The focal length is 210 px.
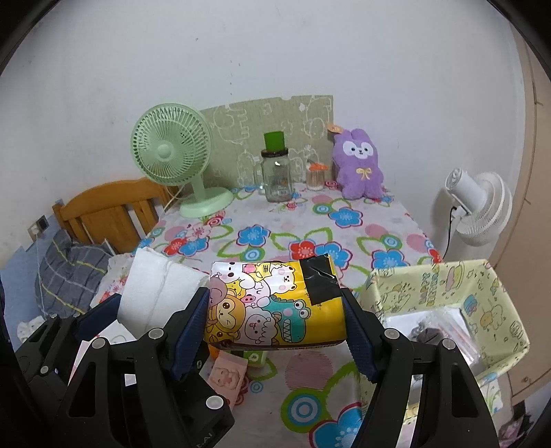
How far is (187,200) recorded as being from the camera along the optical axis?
0.62 metres

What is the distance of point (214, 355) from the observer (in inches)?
9.02

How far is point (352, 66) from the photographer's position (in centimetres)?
44.7

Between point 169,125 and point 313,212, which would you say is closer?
point 169,125

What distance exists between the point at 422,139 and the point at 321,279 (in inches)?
29.51

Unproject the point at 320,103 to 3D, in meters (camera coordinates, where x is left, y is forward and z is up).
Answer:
(-0.138, 0.535, 0.396)

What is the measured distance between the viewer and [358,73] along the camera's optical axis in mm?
459

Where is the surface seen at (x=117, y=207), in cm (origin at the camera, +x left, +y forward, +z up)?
(68.1, 73.7, 12.4)

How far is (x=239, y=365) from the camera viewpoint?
213 millimetres

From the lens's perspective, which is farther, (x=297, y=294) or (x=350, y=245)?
(x=350, y=245)

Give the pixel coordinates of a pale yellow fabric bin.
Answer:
(481, 310)

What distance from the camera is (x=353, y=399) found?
0.18 m

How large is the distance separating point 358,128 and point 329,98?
13.1cm

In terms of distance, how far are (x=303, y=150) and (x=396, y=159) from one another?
0.33m

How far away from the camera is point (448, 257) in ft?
2.73

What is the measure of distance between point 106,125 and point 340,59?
2.834ft

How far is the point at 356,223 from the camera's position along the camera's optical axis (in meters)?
0.45

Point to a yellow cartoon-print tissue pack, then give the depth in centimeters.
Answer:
[275,303], 10.3 centimeters

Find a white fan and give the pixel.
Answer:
(478, 210)

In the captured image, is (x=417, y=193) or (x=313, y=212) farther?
(x=417, y=193)
